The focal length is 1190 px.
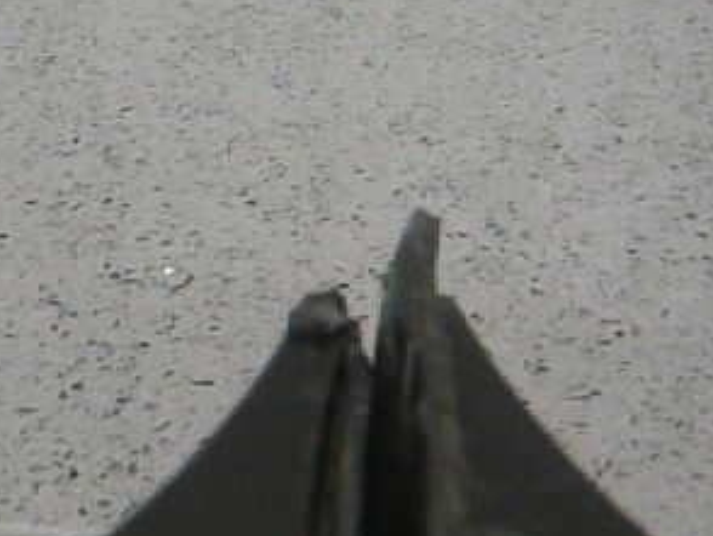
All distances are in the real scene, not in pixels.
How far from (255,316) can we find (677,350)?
83mm

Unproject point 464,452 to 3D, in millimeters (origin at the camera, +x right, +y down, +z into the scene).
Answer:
(8, 13, 88)

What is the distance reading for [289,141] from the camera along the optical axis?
298mm

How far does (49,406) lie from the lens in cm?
22.0

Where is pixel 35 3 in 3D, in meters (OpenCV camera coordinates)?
(-0.100, -0.082, 0.367)

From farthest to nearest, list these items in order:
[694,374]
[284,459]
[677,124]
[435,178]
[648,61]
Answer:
1. [648,61]
2. [677,124]
3. [435,178]
4. [694,374]
5. [284,459]

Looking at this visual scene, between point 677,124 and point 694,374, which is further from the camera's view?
point 677,124

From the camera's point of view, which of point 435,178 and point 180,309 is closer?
point 180,309

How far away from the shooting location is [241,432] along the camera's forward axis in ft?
0.298

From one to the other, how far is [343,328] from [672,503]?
11.1cm

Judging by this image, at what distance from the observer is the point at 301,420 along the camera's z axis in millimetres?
93

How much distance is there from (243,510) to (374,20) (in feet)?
0.975

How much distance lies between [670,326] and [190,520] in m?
0.179

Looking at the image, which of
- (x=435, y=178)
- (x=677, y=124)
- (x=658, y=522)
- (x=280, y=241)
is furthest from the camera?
(x=677, y=124)

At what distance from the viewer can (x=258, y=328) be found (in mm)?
238

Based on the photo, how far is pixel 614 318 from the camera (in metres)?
0.242

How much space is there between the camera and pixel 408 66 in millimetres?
335

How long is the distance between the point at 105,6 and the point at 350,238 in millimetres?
148

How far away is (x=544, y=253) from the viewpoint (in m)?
0.260

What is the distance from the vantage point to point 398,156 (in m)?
0.293

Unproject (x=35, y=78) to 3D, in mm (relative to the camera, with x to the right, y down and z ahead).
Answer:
(-88, -52, 324)

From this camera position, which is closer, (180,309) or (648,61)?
(180,309)

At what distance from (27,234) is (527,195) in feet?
0.372
